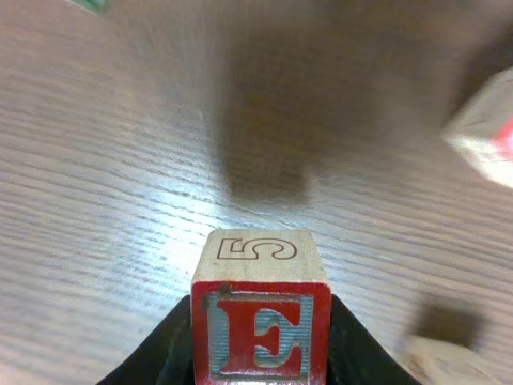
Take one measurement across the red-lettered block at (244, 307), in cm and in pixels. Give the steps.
Actual span ≈ 3.0 cm
Opposite edges: (191, 307), (330, 307)
Span in pixels = 330 - 191 = 139 px
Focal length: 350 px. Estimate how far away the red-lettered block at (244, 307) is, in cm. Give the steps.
Depth = focal length * actual span / span in pixels = 350 * 3.0 / 139 = 7.6 cm
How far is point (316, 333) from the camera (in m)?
0.073
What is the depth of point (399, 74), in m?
0.123
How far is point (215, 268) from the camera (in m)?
0.079
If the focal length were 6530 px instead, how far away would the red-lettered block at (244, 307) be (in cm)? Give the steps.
Depth = focal length * actual span / span in pixels = 6530 * 3.0 / 139 = 140.9 cm
